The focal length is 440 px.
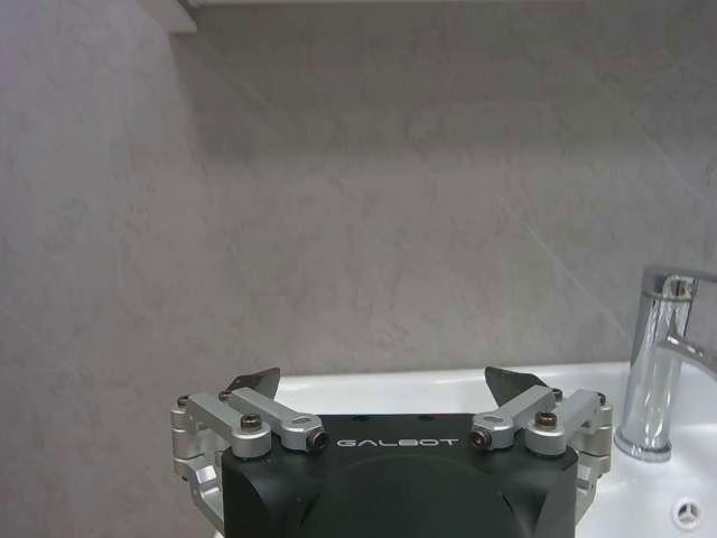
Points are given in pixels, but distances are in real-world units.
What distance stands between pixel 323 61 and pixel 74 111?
263mm

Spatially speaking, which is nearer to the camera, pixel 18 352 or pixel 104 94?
pixel 104 94

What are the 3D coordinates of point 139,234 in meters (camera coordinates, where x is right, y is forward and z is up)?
(-0.238, 0.472, 0.043)

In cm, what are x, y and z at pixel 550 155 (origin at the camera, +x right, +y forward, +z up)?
(20.5, 47.0, 12.9)

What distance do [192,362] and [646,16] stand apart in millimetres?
612

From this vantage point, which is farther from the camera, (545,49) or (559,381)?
(559,381)

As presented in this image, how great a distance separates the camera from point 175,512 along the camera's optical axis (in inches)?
20.89

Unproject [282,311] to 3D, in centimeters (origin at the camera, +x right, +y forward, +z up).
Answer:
(-8.6, 49.1, -4.0)

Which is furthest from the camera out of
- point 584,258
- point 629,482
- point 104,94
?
point 584,258

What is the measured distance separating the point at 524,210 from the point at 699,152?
0.201m

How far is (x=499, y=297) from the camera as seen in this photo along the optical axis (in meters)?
0.495

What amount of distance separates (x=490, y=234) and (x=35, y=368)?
534mm

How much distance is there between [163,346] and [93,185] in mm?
189

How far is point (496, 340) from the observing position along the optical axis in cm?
50.4

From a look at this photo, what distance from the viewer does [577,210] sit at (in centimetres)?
48.1

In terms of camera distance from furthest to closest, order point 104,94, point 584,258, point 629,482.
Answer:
point 584,258 → point 104,94 → point 629,482

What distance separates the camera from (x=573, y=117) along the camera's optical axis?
46.4cm

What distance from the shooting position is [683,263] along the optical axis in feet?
1.625

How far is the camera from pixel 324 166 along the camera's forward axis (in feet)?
1.526

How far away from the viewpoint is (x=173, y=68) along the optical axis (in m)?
0.445

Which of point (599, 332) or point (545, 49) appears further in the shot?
point (599, 332)

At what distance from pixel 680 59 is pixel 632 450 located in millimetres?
410

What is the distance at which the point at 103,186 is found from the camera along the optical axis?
463mm
